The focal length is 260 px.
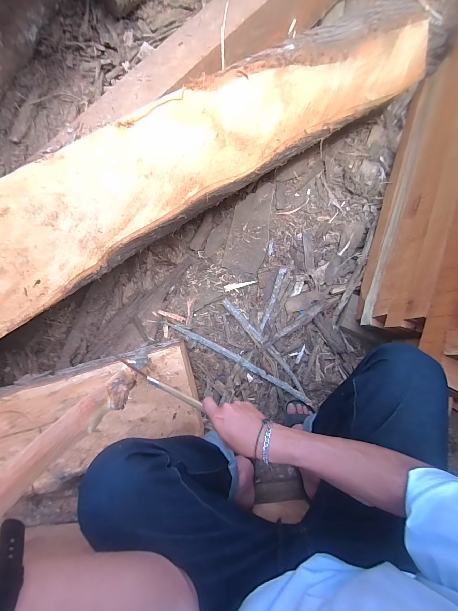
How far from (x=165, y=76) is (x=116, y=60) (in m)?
0.354

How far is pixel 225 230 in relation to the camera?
3.223ft

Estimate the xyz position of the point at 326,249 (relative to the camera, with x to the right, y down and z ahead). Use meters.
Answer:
(0.356, -0.204, 0.962)

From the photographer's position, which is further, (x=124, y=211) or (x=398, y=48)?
(x=398, y=48)

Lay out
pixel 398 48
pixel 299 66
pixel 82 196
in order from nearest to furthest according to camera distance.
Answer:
pixel 82 196
pixel 299 66
pixel 398 48

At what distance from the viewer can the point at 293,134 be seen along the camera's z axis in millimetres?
786

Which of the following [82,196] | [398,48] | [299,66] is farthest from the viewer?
[398,48]

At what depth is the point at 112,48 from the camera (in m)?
1.038

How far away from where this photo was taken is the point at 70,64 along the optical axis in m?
1.012

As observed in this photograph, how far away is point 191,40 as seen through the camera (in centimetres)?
89.9

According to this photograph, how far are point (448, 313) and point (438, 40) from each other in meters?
1.427

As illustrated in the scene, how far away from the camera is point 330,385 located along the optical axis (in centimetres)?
90.0

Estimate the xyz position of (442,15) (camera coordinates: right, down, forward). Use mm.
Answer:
(968, -1310, 1190)

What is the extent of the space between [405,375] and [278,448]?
0.227m

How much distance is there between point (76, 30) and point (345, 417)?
158.7 centimetres

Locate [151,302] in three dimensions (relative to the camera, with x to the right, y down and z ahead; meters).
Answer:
(-0.265, -0.011, 0.898)

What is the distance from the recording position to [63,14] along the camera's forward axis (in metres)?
0.991

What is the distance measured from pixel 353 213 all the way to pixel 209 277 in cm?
59.9

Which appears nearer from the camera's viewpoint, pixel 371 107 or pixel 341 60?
pixel 341 60

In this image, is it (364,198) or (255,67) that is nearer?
(255,67)

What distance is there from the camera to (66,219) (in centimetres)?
62.8

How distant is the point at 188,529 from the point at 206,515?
0.031 m

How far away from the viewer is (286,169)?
980 millimetres
